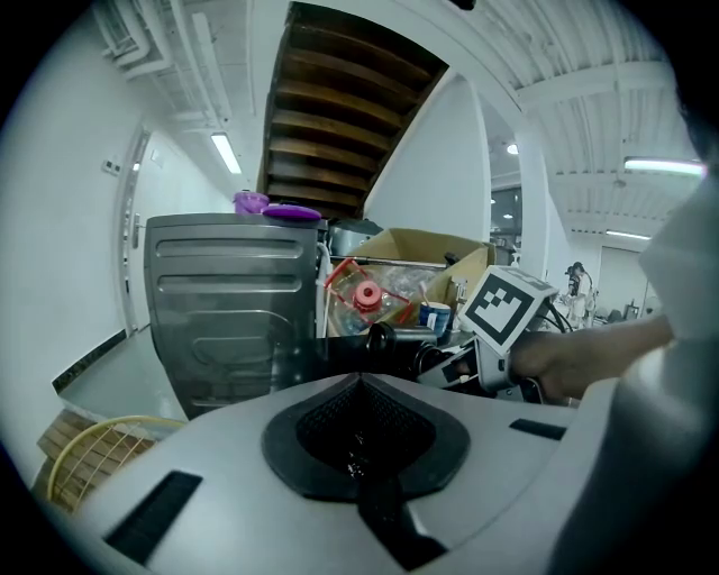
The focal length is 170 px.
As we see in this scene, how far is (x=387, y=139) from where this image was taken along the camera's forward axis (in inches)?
56.10

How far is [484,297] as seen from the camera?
0.476 feet

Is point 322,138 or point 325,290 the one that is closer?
point 325,290

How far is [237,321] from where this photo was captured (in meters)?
0.404

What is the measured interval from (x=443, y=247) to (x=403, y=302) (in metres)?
0.401

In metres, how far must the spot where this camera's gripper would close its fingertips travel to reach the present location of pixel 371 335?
0.181

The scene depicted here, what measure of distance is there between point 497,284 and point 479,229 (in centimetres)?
106.7

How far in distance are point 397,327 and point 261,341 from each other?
0.393 metres

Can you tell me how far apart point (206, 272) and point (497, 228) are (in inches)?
213.49

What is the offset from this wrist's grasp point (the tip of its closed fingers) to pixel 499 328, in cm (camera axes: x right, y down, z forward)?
(11.9, -1.8, 1.5)

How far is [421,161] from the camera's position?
1.278m

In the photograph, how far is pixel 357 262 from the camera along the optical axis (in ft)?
2.578

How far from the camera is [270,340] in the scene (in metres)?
0.451

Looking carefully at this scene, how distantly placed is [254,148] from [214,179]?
1138 mm

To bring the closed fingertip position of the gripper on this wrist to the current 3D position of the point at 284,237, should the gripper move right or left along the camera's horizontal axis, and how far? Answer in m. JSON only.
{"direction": "left", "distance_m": 0.202}

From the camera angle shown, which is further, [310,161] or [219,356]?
[310,161]

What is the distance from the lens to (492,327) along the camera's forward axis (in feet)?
0.429

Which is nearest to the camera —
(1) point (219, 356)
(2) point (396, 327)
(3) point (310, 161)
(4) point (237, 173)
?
(2) point (396, 327)

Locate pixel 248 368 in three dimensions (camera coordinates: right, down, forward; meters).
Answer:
(-0.330, 0.243, 0.434)

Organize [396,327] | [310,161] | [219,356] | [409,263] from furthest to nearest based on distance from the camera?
[310,161]
[409,263]
[219,356]
[396,327]

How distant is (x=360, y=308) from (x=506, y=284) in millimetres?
329

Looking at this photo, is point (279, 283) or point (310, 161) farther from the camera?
point (310, 161)

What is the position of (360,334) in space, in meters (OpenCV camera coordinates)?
(0.005, 0.120, 0.441)

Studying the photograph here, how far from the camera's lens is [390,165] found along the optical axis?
1.673 metres

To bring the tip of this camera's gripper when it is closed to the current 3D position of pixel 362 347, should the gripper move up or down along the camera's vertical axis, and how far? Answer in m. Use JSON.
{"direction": "down", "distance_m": 0.076}

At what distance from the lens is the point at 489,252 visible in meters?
0.498

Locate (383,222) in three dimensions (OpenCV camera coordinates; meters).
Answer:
(0.300, -0.776, 1.902)
